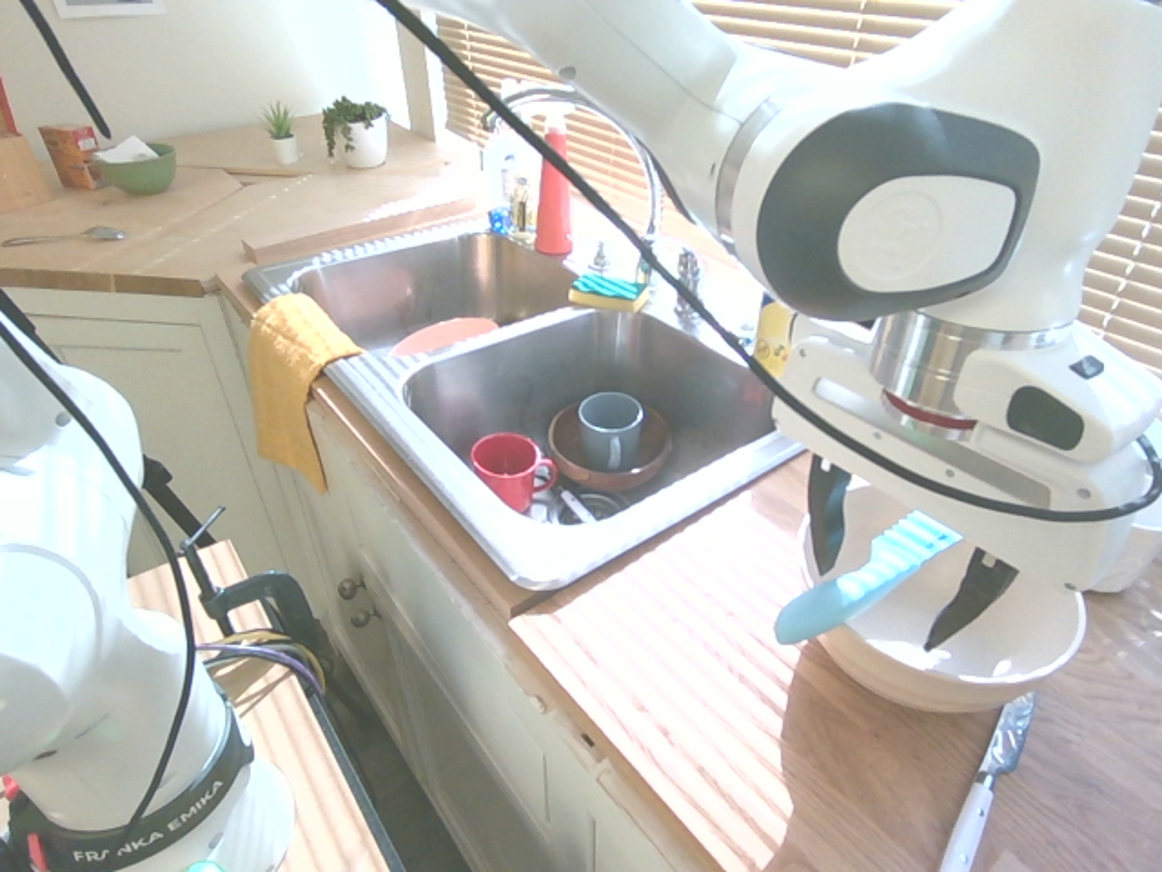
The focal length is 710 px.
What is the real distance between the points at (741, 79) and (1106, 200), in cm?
15.7
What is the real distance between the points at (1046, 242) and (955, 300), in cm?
3.9
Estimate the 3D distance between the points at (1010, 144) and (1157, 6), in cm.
7.3
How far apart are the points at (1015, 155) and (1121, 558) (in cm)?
20.5
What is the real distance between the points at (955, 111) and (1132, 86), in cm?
7.2
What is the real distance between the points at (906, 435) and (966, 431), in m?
0.03
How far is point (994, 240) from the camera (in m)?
0.27
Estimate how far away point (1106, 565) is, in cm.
32.7
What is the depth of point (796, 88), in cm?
27.7
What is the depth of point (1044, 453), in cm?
32.2
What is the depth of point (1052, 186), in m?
0.28
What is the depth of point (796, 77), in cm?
28.5
